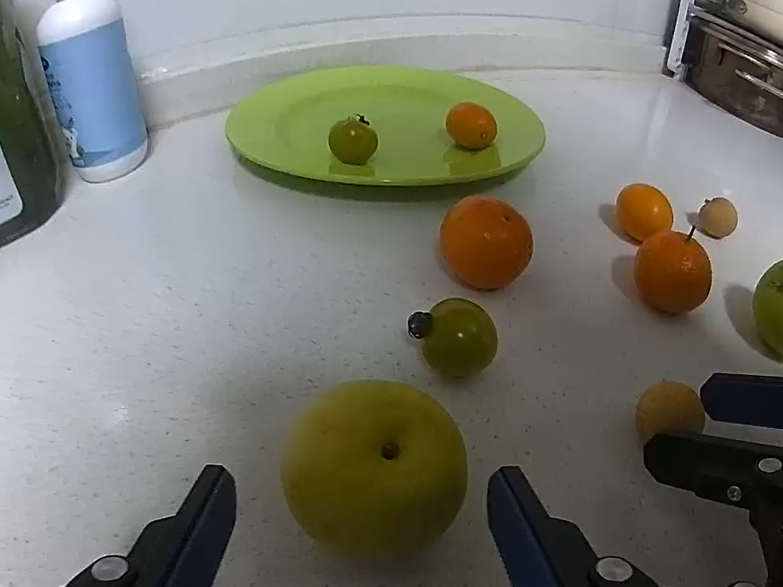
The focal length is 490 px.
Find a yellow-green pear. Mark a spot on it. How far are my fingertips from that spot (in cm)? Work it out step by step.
Where the fingertips would meet: at (359, 476), depth ≈ 13.1 cm
Yellow-green pear: at (373, 467), depth ≈ 10.9 cm
Forward = object depth - fingertip depth = 10.9 - 13.1 = -2.2 cm
Right of the fingertips ≈ 0.3 cm
Down from the fingertips ≈ -0.8 cm
Distance = √(forward² + right² + down²) = √((-2.2)² + 0.3² + (-0.8)²) = 2.4 cm
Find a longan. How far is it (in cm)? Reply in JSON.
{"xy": [717, 217], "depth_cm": 24.0}
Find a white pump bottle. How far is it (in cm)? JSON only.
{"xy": [93, 72], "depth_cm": 23.6}
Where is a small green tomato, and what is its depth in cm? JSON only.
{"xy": [353, 140], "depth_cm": 26.4}
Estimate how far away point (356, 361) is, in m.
0.186
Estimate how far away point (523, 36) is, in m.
0.438
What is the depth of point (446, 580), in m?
0.131
